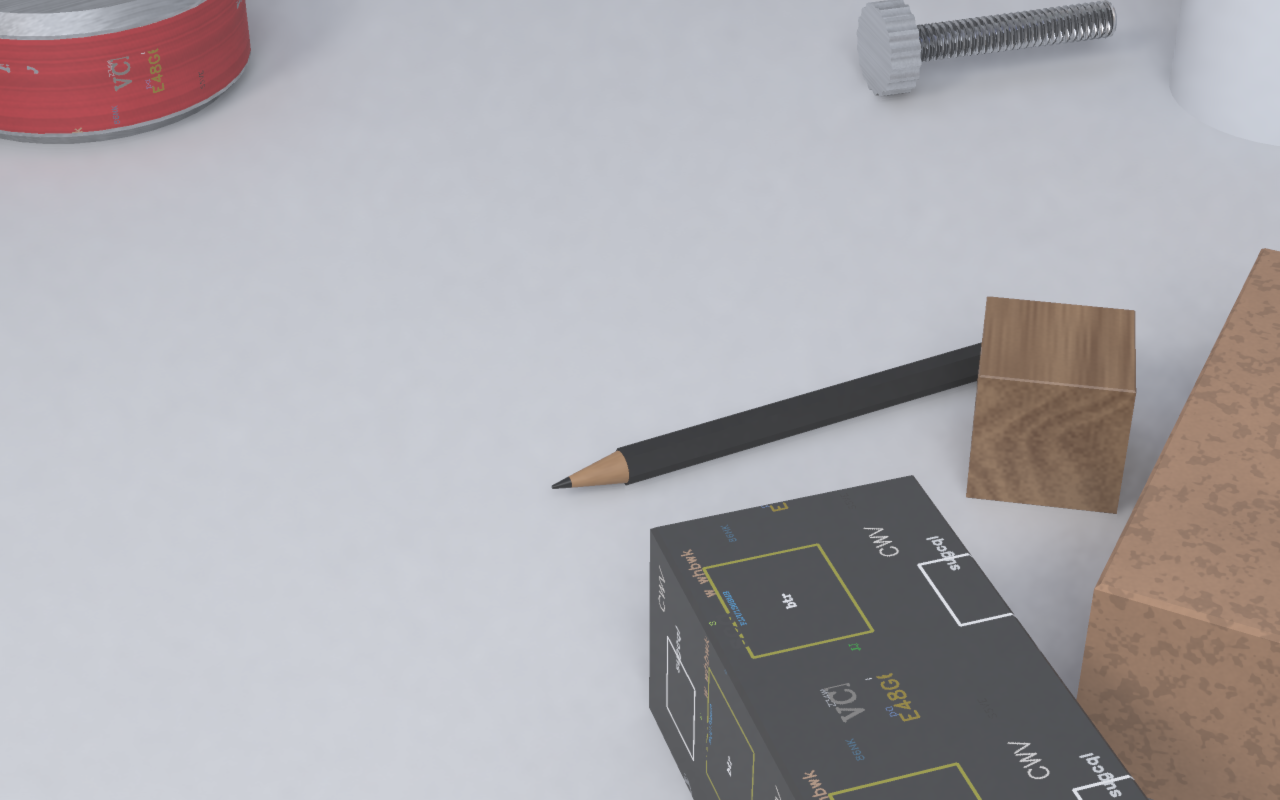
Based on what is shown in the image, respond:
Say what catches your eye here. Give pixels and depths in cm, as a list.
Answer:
- bolt [909, 44]: 53.6 cm

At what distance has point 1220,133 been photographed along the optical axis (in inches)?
21.04

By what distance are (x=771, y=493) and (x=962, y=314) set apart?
7.9 cm

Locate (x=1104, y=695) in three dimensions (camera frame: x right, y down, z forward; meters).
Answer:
(0.073, 0.047, 0.337)

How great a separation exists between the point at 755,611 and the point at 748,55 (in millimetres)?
279

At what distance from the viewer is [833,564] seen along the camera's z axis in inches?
13.02

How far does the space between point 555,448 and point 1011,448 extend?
0.294 feet

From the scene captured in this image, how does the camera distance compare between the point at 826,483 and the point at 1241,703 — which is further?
the point at 826,483

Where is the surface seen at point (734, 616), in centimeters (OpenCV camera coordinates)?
(1.4, 3.3, 32.0)

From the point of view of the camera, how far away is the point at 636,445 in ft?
1.354

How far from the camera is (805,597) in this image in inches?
12.76

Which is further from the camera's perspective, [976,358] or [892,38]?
[892,38]

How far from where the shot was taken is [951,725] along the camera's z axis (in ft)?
0.988

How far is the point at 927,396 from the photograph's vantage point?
0.439 metres

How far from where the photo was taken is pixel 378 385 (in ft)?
1.450

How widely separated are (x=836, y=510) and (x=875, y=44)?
0.232 m

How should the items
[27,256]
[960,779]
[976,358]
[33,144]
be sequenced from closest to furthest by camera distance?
[960,779]
[976,358]
[27,256]
[33,144]

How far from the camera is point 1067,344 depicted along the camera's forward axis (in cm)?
40.3
